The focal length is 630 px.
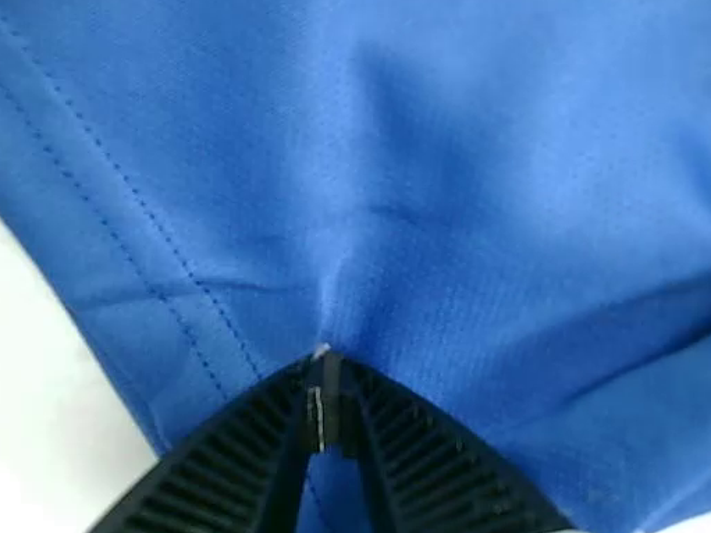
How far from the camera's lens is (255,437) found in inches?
3.95

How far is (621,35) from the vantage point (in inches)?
4.42

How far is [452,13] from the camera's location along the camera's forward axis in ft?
0.36

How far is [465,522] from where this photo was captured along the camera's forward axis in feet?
0.27

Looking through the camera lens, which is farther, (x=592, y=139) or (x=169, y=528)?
(x=592, y=139)

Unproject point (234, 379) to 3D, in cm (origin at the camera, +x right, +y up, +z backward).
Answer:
(-2.4, -2.2, -12.4)

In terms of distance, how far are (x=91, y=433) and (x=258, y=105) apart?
7.2cm

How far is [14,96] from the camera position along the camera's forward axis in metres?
0.11

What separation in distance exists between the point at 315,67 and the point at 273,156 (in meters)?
0.02

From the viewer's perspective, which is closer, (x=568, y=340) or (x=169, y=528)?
(x=169, y=528)

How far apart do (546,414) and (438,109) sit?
0.07 metres

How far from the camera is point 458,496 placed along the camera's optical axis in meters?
0.09

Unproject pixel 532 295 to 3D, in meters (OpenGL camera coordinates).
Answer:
(0.035, -0.006, -0.126)

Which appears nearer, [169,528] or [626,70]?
[169,528]

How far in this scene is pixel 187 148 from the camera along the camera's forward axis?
0.12 meters

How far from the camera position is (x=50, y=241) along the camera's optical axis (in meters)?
0.12

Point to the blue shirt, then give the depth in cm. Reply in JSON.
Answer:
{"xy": [489, 184], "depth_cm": 11.7}
